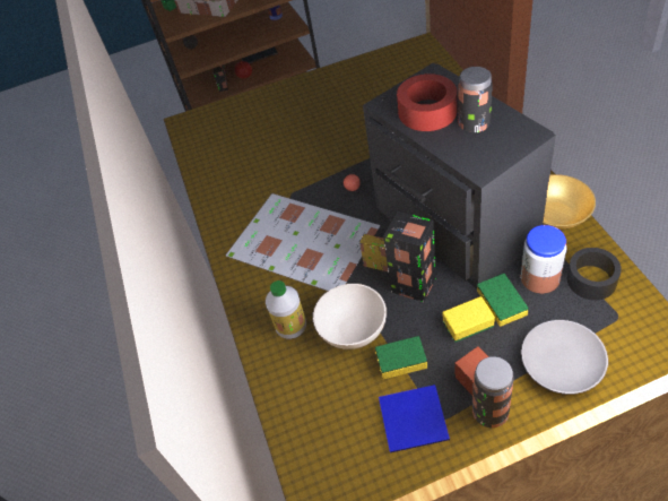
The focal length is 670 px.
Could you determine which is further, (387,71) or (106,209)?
(387,71)

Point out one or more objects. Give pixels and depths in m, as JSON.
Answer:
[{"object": "jar", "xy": [475, 100], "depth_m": 1.187}, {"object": "bowl", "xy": [567, 203], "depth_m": 1.504}]

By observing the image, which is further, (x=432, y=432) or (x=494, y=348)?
(x=494, y=348)

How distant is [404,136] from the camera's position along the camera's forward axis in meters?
1.283

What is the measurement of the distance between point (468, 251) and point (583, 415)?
499 millimetres

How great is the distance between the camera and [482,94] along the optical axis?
3.866 ft

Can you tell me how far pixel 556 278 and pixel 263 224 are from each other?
68.5 cm

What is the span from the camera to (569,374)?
1239 millimetres

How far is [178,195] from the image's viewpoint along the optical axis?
9.500ft

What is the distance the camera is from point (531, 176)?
4.113 feet

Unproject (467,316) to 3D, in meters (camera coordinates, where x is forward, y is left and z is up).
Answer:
(1.317, -0.265, -0.130)

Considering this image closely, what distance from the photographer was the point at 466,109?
1211 mm

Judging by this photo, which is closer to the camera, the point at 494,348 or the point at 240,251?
the point at 494,348

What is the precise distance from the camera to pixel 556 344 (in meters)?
1.283

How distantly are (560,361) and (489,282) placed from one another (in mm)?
215

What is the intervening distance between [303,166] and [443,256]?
0.489 metres

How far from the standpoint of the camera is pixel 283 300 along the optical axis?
51.57 inches

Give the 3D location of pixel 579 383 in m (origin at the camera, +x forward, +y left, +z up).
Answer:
(1.219, -0.455, -0.248)
